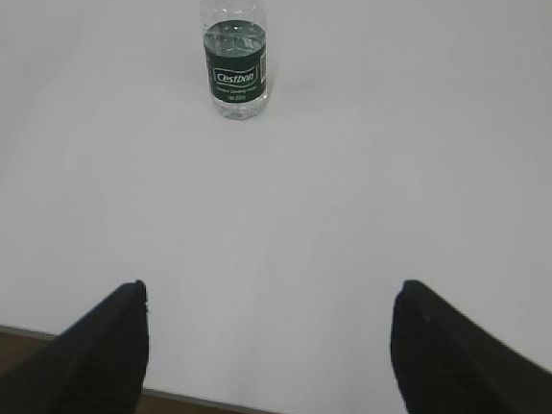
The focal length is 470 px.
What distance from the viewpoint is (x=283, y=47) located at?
554 millimetres

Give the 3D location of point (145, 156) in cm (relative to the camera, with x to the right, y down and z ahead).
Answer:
(-12.5, -4.9, 45.1)

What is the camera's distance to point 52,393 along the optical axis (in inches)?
2.85

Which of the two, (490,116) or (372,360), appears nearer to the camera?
(372,360)

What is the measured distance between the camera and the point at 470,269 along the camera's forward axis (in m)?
0.376

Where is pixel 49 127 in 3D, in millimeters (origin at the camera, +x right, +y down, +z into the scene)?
(-229, -81, 475)

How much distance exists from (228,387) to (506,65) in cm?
45.1

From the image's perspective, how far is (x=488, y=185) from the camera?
0.427m

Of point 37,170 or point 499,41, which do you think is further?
point 499,41

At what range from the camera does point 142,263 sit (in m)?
0.380

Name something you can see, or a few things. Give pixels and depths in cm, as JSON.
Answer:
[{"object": "bottle", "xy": [234, 59], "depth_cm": 42.2}]

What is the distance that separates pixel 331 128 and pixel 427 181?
10.8 cm

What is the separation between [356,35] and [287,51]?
89mm

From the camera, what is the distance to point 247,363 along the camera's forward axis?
33.3cm

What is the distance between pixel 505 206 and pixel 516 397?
380mm

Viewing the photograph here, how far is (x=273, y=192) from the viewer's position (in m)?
0.423

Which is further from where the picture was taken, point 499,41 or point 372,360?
point 499,41

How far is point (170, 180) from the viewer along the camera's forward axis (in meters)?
0.433
